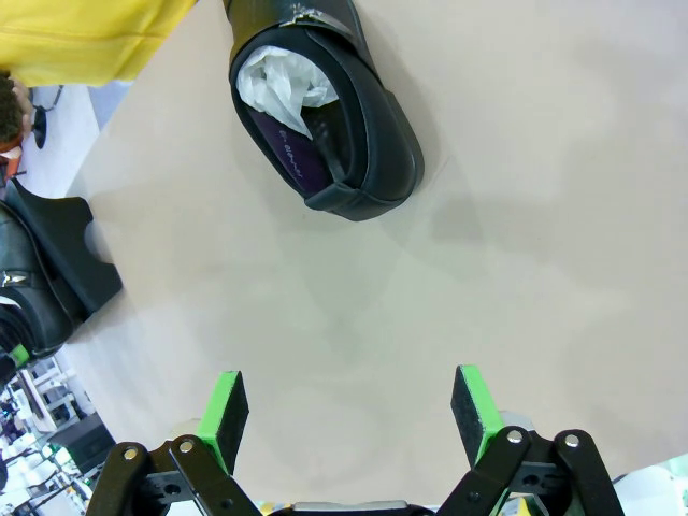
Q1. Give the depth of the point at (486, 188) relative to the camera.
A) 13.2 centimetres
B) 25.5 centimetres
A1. B)

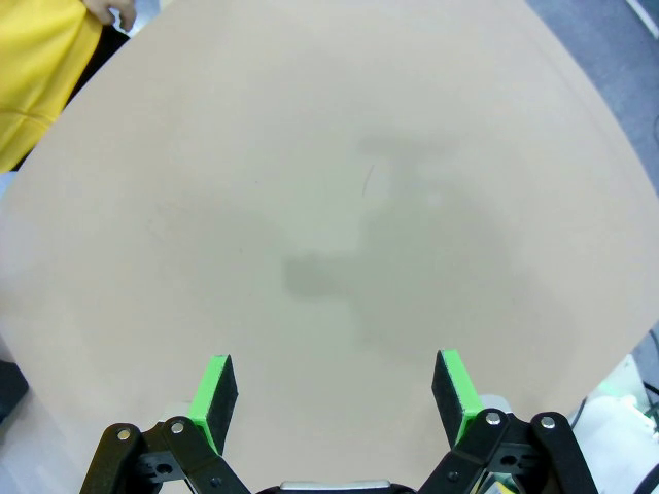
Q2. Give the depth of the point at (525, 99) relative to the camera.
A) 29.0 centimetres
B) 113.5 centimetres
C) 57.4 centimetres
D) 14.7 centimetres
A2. A)

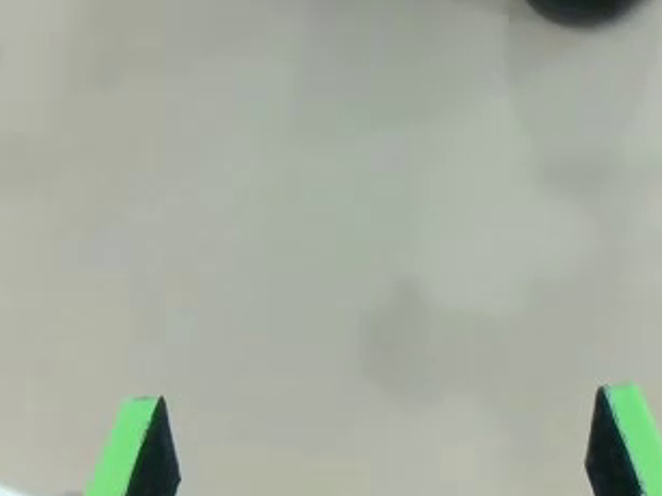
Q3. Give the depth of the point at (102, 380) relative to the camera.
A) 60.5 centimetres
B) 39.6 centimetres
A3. B)

